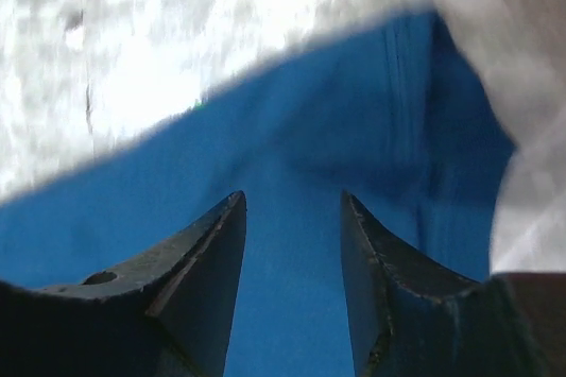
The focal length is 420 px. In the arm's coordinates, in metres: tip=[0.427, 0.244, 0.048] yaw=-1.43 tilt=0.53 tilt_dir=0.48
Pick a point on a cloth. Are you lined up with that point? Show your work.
Cloth: pixel (378, 115)
Going straight down, the gripper lands at: (308, 168)
Error right in the image ~ 0.028 m
Error up in the image ~ 0.025 m
Image right, in the arm's axes = (cos(yaw), sin(yaw)) = (cos(-1.43), sin(-1.43)) = (0.140, -0.990)
Image up, in the arm's axes = (-sin(yaw), cos(yaw)) = (0.990, 0.140)
Move = error right * image right + error up * image up = 0.028 * (0.140, -0.990) + 0.025 * (0.990, 0.140) = (0.029, -0.024) m
Goal = tip + move = (0.427, 0.244) + (0.029, -0.024) = (0.456, 0.220) m
Length of the move = sqrt(0.029**2 + (-0.024)**2) = 0.038 m
Lined up (within 0.02 m)? 0.038 >= 0.02, so no
